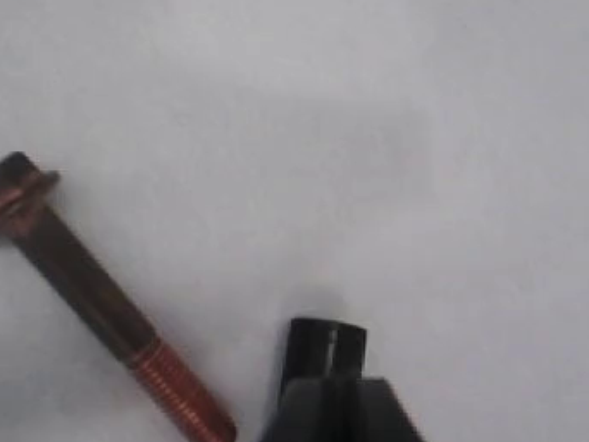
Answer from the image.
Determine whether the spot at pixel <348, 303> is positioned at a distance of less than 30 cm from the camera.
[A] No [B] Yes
B
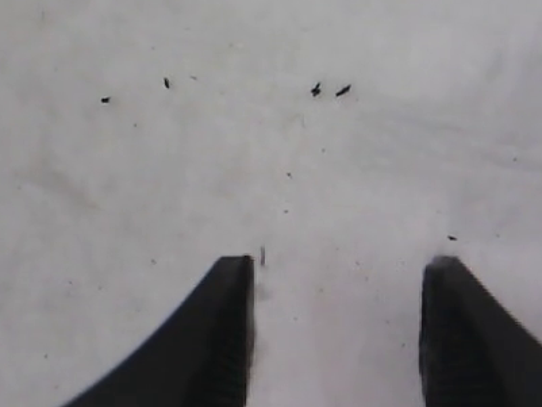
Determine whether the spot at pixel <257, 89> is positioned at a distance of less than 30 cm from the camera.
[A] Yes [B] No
A
